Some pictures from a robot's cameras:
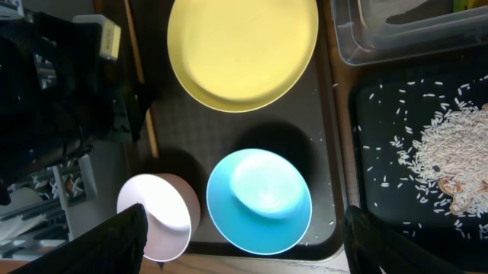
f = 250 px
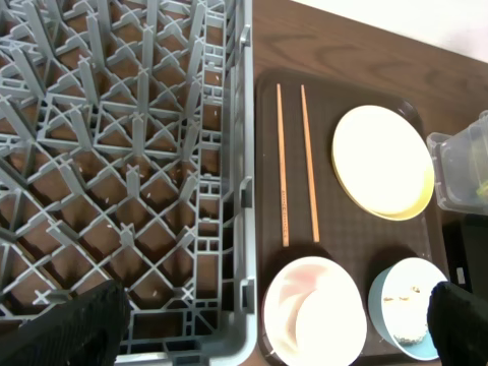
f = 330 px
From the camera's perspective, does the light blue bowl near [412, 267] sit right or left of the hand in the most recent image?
right
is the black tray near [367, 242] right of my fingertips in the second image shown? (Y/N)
Y
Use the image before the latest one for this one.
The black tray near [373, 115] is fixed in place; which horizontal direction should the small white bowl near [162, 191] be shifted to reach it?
right
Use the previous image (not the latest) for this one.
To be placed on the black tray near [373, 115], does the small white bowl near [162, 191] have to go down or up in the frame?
up
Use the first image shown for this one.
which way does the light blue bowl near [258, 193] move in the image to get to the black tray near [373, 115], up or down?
up
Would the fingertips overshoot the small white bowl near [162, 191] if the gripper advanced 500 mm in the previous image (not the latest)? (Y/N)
Y
